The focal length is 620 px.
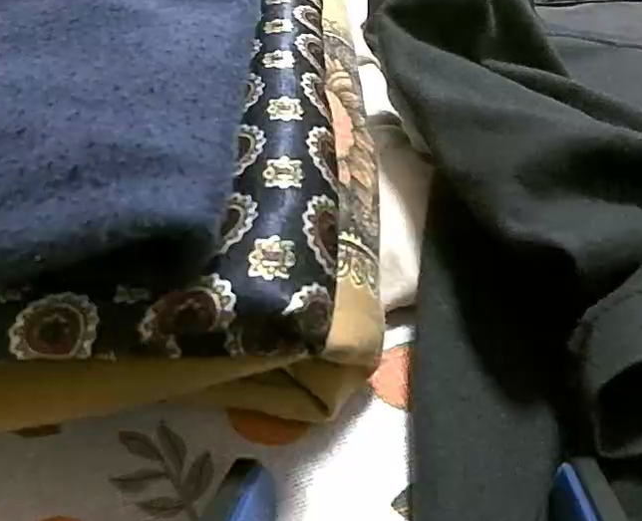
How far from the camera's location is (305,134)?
121mm

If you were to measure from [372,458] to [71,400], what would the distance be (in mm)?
67

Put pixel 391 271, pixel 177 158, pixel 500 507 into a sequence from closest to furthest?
pixel 177 158 → pixel 500 507 → pixel 391 271

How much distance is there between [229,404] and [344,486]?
3.3 cm

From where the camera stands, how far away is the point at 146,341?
9.7cm

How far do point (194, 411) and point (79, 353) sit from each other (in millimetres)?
54

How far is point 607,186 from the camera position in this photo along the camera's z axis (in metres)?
0.139

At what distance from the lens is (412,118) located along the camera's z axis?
165 mm

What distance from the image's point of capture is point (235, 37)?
12.0 centimetres

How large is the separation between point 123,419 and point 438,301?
84 millimetres

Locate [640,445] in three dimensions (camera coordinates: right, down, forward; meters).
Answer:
(0.068, 0.039, 0.114)

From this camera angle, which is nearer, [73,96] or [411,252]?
[73,96]

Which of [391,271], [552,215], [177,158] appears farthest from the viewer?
[391,271]

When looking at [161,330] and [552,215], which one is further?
[552,215]

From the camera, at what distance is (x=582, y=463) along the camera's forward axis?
0.343ft

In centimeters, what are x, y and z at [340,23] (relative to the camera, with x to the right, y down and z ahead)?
(0.5, -8.1, 19.8)

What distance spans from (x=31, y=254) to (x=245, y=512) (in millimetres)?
56

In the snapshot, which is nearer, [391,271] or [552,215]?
[552,215]

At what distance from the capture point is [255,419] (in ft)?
0.465

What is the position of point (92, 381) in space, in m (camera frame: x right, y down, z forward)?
(-0.042, 0.021, 0.105)

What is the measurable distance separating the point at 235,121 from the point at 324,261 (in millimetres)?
30

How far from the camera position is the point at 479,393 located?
132 mm

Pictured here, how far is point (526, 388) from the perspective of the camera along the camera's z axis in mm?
131
